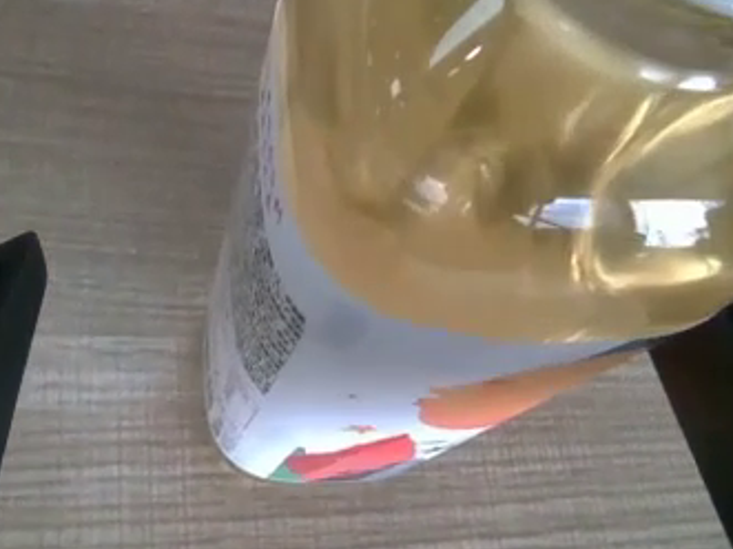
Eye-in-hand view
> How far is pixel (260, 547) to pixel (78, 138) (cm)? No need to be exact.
13
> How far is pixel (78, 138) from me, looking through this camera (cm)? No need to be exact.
21
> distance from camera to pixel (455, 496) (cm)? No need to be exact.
21
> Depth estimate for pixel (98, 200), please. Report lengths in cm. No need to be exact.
21
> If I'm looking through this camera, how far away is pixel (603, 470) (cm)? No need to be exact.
23
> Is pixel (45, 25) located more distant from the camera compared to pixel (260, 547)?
Yes.
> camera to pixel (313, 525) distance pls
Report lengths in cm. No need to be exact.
19
